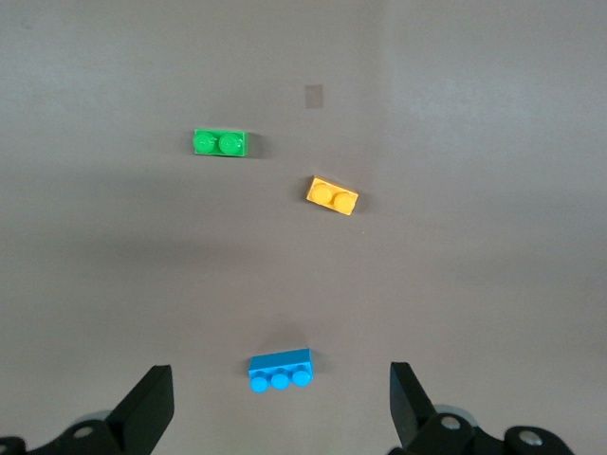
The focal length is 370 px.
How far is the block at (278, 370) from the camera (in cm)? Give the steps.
Real span ≈ 9.5 cm
Opposite edges: (249, 375), (312, 366)
Apparent span = √((312 − 249)² + (375 − 366)²) = 64 px
Distance = focal length × real span ÷ apparent span = 370 × 9.5 ÷ 64 = 54.9 cm
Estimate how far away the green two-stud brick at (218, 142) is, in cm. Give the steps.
Real span ≈ 6.7 cm
Opposite edges: (192, 141), (247, 144)
Apparent span = √((247 − 192)² + (144 − 141)²) = 55 px
Distance = focal length × real span ÷ apparent span = 370 × 6.7 ÷ 55 = 45.1 cm
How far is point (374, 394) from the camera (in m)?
0.61
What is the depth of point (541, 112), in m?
0.50
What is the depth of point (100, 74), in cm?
47.9
